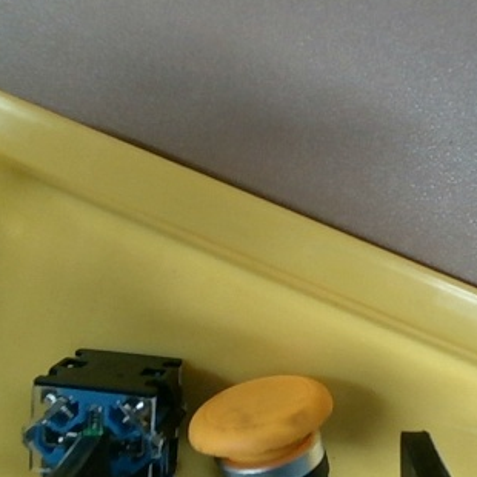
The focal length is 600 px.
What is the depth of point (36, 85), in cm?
17.0
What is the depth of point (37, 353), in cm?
18.0
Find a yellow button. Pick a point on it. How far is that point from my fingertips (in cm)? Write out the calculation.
Where the fingertips would meet: pixel (255, 454), depth ~ 16.4 cm
Yellow button: pixel (257, 419), depth ~ 15.1 cm
Ahead = object depth - fingertip depth = 15.1 - 16.4 = -1.3 cm
Right of the fingertips ~ 0.2 cm
Down from the fingertips ~ -1.4 cm
Distance = sqrt(ahead**2 + right**2 + down**2) = sqrt((-1.3)**2 + 0.2**2 + (-1.4)**2) = 1.9 cm
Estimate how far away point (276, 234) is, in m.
0.14
